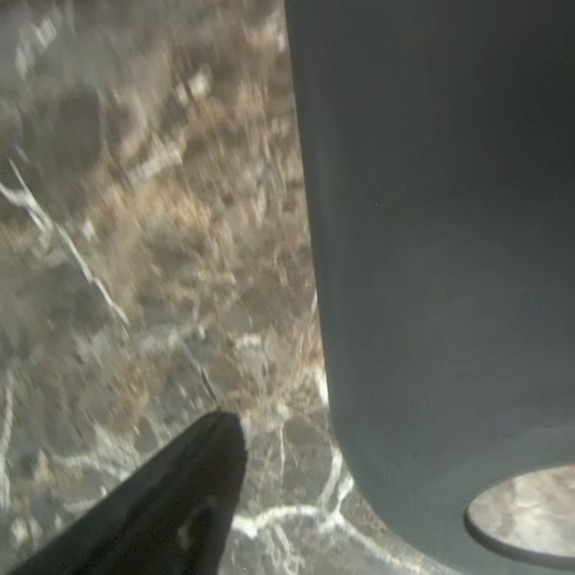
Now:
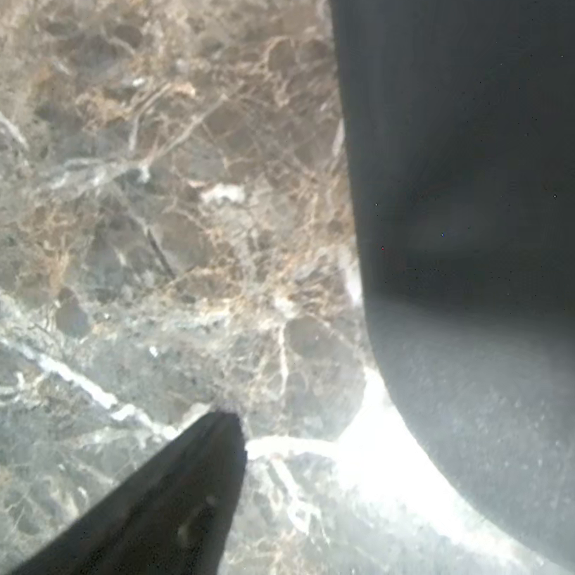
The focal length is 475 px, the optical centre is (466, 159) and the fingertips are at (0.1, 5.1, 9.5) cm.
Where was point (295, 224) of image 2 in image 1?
[290, 355]
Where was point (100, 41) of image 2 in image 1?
[180, 252]
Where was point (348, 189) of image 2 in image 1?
[319, 329]
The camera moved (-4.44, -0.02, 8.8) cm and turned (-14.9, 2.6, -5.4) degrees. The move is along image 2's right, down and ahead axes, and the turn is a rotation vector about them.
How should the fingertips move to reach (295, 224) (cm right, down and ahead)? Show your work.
In image 1: (290, 355)
Lens distortion: small
Corrected for the turn = (290, 355) rotated by (14.9, -2.6, 5.4) degrees = (266, 207)
Parallax in x = 266 - 295 = -29 px
Pixels from centre = 266 - 466 = -200 px
Depth = (focal length × move right - pixels from centre × move ahead) / parallax = (475 × (-4.44) - (-200) × 8.8) / (-29) = (-2109 - (-1760)) / (-29) = -349 / (-29) = 12.0 cm
Right of the camera ≈ -4.3 cm
Down from the camera ≈ 1.5 cm
Offset = (right, down, depth) - fingertips = (-4.3, 1.5, 12.0) - (0.1, 5.1, 9.5) = (-4.4, -3.6, 2.5) cm
Is that point where the fingertips would close? no
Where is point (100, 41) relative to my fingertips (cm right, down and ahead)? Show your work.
In image 1: (180, 252)
Lens distortion: small, but non-square pixels can throw off triangulation
Depth ≈ 13.4 cm
Right of the camera ≈ -10.4 cm
Down from the camera ≈ -3.1 cm
Offset = (right, down, depth) - fingertips = (-10.4, -3.1, 13.4) - (0.1, 5.1, 9.5) = (-10.5, -8.2, 3.9) cm
Is that point where the fingertips would close? no
